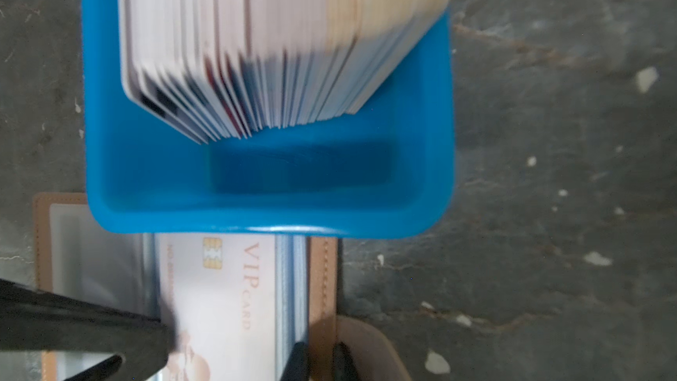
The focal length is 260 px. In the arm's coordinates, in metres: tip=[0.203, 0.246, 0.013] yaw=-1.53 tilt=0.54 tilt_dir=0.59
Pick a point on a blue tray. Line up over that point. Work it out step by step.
Blue tray: pixel (351, 176)
Going straight down, the gripper lands at: (325, 354)
Error right in the image: about 0.008 m
Error up in the image: about 0.061 m
Image right, in the arm's axes = (cos(yaw), sin(yaw)) = (cos(-1.53), sin(-1.53)) = (0.041, -0.999)
Image up, in the arm's axes = (-sin(yaw), cos(yaw)) = (0.999, 0.041)
Move = error right * image right + error up * image up = 0.008 * (0.041, -0.999) + 0.061 * (0.999, 0.041) = (0.061, -0.005) m
New position = tip + move = (0.203, 0.246) + (0.061, -0.005) = (0.264, 0.241) m
Distance to move = sqrt(0.061^2 + (-0.005)^2) = 0.061 m
Lined up to begin with (within 0.02 m)? 0.061 >= 0.02, so no
